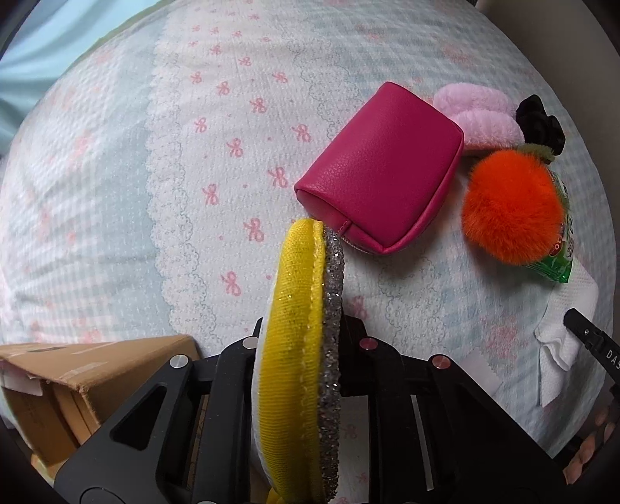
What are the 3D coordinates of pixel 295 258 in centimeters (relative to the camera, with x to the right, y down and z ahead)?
(-0.5, 0.2, 7.9)

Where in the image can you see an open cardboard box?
[77,373]

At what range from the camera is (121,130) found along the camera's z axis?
0.154m

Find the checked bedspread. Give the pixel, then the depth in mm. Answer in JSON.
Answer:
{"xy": [194, 175], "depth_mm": 149}

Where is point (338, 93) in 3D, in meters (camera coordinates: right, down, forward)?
(0.022, -0.119, 0.152)

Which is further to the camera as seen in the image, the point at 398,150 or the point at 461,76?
the point at 461,76

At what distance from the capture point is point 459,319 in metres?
0.136

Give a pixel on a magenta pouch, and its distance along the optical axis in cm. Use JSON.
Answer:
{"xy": [380, 167], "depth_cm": 11.1}

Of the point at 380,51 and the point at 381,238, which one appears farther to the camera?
the point at 380,51

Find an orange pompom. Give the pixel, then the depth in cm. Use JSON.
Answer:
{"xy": [512, 206], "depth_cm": 9.2}

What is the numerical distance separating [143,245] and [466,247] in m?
0.232

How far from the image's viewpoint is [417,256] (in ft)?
0.463

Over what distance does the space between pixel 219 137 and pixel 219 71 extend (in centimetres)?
7.6

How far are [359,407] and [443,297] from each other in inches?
3.64

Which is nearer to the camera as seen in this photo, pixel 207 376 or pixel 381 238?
pixel 207 376

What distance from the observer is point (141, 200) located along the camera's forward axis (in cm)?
14.8

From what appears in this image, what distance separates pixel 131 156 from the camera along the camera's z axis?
0.497 feet

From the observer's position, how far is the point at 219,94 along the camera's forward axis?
6.03 inches

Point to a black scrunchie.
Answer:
[539,120]

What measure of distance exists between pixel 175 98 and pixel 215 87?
0.041 meters

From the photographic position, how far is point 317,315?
6.8 cm

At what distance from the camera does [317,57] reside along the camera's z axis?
6.10 inches
